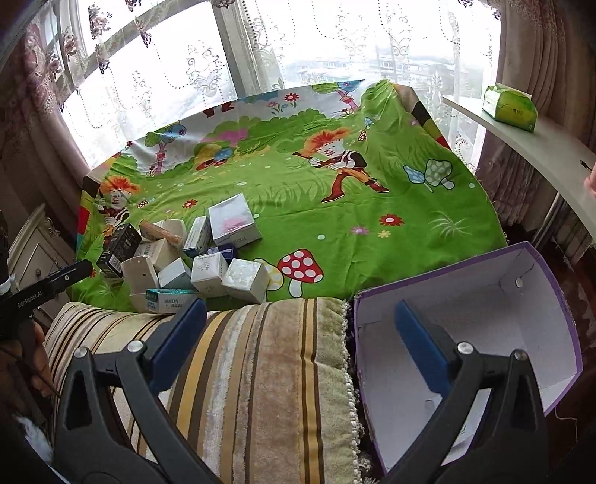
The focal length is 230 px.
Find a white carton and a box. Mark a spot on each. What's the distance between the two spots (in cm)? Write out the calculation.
White carton: pixel (247, 278), depth ≈ 25.3 cm
Box: pixel (232, 222), depth ≈ 32.8 cm
Offset across the image ≈ 7.7 cm
Depth offset = 32.8 − 25.3 = 7.5 cm
Straight-line distance = √(offset across the image² + depth offset²) = √(7.7² + 7.5²) = 10.7 cm
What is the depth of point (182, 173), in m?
0.581
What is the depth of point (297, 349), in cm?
16.4
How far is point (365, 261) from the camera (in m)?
0.275
